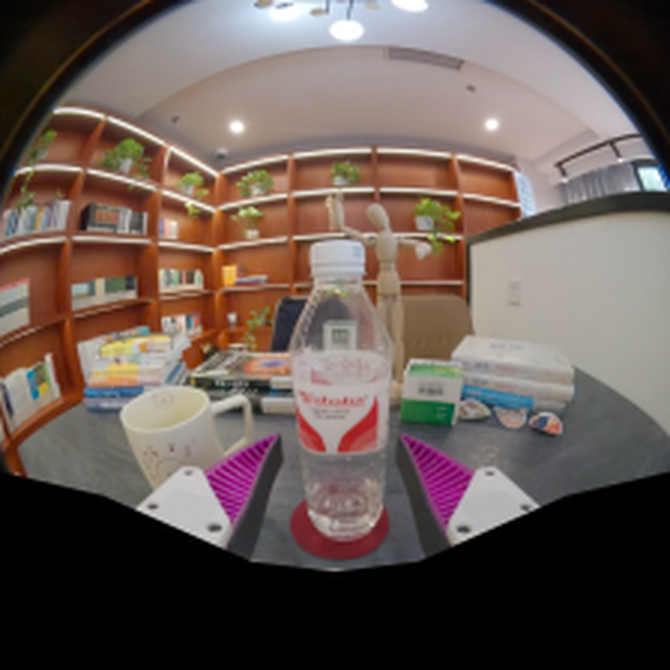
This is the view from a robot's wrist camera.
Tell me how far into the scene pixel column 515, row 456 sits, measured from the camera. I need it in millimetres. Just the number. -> 237
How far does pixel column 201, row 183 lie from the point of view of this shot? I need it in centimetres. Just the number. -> 196.9
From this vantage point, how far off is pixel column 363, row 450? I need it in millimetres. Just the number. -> 141
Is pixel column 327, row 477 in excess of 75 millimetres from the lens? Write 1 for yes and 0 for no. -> 1
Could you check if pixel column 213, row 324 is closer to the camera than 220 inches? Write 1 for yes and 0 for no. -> 1
